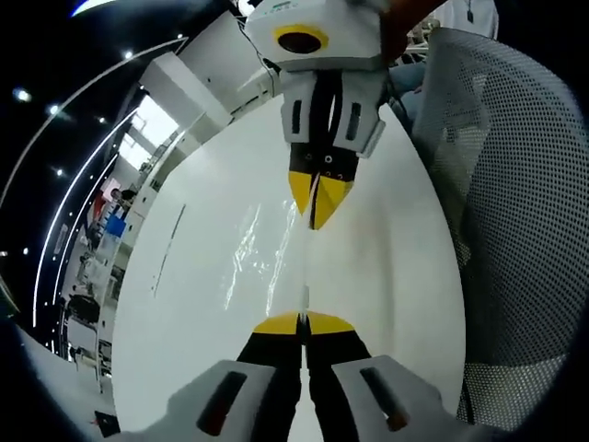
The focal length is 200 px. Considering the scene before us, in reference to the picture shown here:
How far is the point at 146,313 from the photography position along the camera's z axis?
355 mm

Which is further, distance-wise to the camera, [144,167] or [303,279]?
[144,167]

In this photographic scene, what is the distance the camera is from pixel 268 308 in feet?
0.668

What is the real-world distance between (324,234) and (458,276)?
0.491 feet

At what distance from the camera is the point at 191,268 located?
0.326 meters

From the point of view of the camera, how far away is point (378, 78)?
9.4cm

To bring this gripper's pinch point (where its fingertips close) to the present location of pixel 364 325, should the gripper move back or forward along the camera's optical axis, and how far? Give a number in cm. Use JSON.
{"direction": "forward", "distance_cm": 2.2}

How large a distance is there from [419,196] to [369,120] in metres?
0.114

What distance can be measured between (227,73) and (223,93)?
532 mm

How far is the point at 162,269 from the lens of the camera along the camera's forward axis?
15.90 inches

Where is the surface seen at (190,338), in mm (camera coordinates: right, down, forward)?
(-175, 188, 237)

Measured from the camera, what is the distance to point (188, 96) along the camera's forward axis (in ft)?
8.953

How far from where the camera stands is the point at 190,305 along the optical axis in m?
0.277

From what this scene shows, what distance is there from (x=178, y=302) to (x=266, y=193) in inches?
10.66

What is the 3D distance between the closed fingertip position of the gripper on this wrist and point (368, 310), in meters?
0.074

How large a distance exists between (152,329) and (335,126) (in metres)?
0.528

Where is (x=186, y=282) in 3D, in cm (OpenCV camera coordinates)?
(-21.7, 11.6, 31.6)

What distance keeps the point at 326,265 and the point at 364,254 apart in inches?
1.64

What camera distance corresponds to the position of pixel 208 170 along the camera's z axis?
0.555 metres

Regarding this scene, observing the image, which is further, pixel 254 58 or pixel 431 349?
pixel 254 58

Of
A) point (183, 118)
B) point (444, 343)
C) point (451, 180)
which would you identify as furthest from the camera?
point (183, 118)

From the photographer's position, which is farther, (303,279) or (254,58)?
(254,58)

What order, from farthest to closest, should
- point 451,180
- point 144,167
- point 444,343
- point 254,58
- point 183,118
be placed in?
point 144,167, point 183,118, point 254,58, point 451,180, point 444,343

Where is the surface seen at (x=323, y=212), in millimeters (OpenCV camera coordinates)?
(19, -8, 153)

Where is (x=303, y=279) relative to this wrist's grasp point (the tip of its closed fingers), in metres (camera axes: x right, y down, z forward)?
(0.006, 0.011, 0.078)

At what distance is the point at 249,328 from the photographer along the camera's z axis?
201 millimetres

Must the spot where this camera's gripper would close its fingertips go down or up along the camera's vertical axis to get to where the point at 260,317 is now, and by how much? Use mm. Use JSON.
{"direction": "down", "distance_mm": 59}
